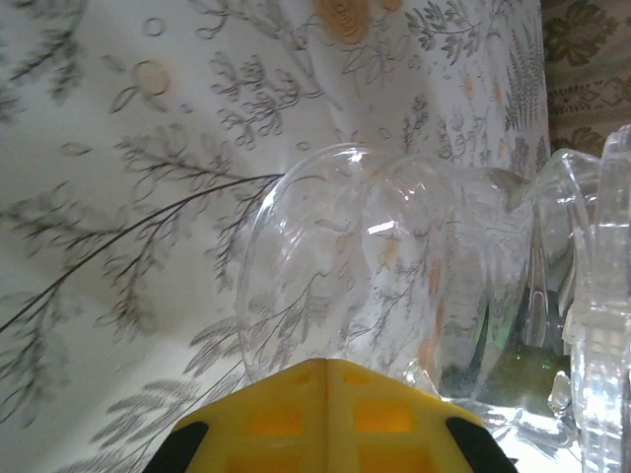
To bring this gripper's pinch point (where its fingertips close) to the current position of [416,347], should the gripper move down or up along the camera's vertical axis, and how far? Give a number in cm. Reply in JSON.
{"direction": "down", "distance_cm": 2.4}

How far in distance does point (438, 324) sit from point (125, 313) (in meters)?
0.160

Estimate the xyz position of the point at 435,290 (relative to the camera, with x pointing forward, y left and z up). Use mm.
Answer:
(210, -64, -29)

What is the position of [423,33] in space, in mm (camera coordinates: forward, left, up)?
(211, -58, 112)

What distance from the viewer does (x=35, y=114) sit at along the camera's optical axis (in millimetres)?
84

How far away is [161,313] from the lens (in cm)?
10.6

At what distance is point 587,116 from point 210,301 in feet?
1.715

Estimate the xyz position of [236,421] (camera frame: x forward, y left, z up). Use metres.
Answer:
(0.066, 0.014, -0.032)

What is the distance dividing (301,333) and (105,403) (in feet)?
0.229

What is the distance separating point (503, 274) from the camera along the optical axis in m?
0.227

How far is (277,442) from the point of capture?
58mm

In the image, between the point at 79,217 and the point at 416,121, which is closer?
the point at 79,217

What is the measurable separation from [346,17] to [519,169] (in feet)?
0.859

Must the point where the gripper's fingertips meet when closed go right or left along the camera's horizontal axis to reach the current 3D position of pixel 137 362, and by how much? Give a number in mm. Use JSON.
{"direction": "left", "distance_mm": 50}

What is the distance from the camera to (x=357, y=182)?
0.170 m

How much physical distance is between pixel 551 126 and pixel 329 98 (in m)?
0.452

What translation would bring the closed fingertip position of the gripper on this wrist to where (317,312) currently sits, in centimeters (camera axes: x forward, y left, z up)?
(6.1, 0.2, 0.4)

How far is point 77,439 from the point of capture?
92 mm

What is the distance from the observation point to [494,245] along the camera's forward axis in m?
0.224

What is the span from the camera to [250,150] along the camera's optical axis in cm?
12.7

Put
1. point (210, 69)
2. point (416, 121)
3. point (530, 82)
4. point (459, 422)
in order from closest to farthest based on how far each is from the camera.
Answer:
point (459, 422)
point (210, 69)
point (416, 121)
point (530, 82)

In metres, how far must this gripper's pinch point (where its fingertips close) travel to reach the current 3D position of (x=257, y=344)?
0.045

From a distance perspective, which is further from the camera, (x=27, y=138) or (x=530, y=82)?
(x=530, y=82)

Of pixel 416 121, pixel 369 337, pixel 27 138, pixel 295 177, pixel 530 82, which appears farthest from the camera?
pixel 530 82

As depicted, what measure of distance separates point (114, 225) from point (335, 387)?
0.221 ft

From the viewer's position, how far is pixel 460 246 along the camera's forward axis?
0.217m
